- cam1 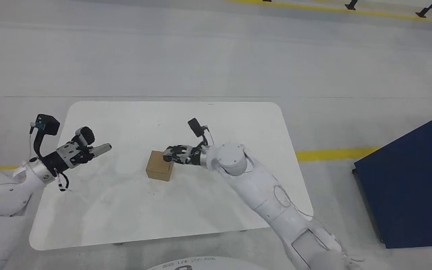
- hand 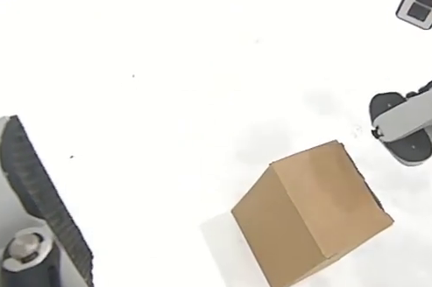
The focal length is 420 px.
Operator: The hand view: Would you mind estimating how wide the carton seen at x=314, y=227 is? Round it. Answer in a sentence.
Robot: The carton seen at x=314, y=227 measures 11 centimeters across.
